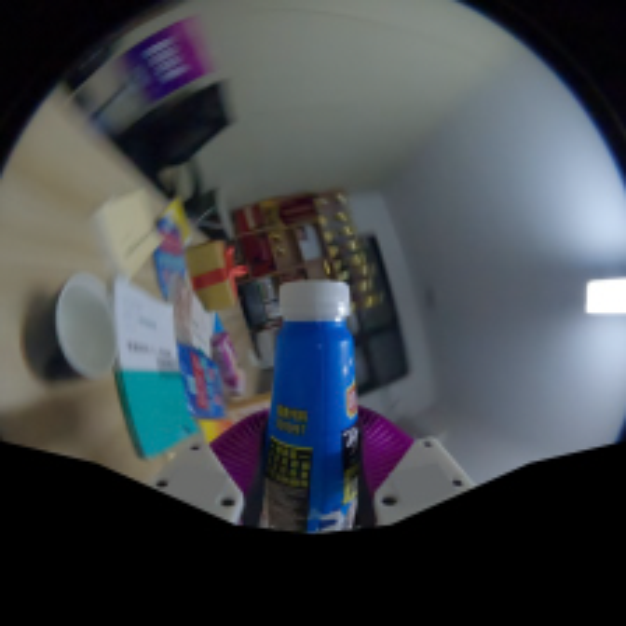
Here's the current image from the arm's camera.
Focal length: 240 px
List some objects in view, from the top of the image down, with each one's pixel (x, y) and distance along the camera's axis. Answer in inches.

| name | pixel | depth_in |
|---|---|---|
| beige paper | [127, 227] | 12.6 |
| gold gift box | [210, 255] | 26.0 |
| blue snack package | [169, 258] | 20.4 |
| white paper card | [202, 322] | 25.6 |
| white paper card | [146, 331] | 13.4 |
| blue snack package | [199, 373] | 20.4 |
| purple snack package | [233, 381] | 29.4 |

